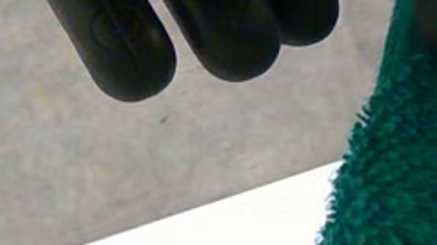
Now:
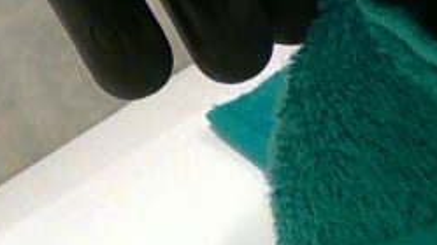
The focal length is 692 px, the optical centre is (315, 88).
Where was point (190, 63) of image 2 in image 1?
[108, 235]
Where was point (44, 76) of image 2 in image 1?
out of view
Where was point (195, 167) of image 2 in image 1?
out of view
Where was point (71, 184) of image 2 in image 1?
out of view
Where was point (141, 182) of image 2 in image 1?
out of view
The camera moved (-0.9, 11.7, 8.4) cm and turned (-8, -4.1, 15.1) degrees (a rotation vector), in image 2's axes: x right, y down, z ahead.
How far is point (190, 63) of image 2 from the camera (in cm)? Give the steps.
Match in image 1: (108, 235)
Lens distortion: small
With the camera's turn undone = (108, 235) rotated by (8, 4.1, -15.1) degrees = (196, 176)
Shift in y = 176 - 63 = 113 px
Pixels from centre = 176 - 88 = 88 px
Depth = (focal length * move down - pixels from centre * move ahead) / shift = (692 * 11.7 - 88 * 8.4) / 113 = (8096.4 - 739.2) / 113 = 7357.2 / 113 = 65.1 cm
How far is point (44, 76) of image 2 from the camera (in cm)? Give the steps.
Match in image 1: out of view, so can't triangulate
Depth ~ 61.4 cm
